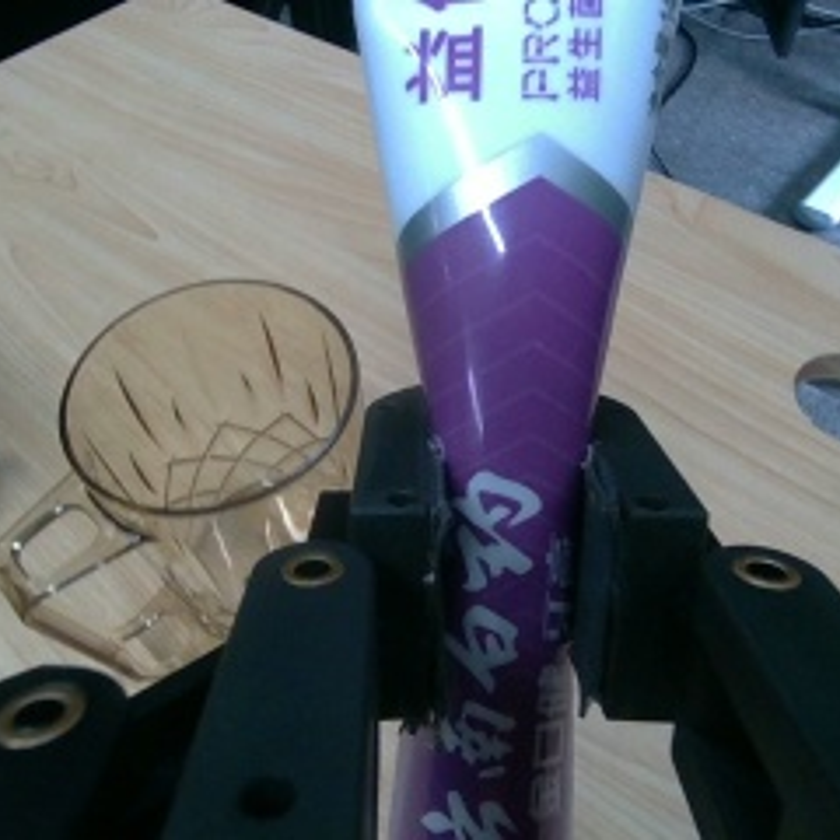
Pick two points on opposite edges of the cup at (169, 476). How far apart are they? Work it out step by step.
Real size: about 11.0 cm
Endpoints: (43, 631), (311, 303)
Apparent size = sqrt((311 - 43)^2 + (631 - 303)^2) = 424 px
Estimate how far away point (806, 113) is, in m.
1.44
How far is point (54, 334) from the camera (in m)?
0.36
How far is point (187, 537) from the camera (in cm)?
18.2
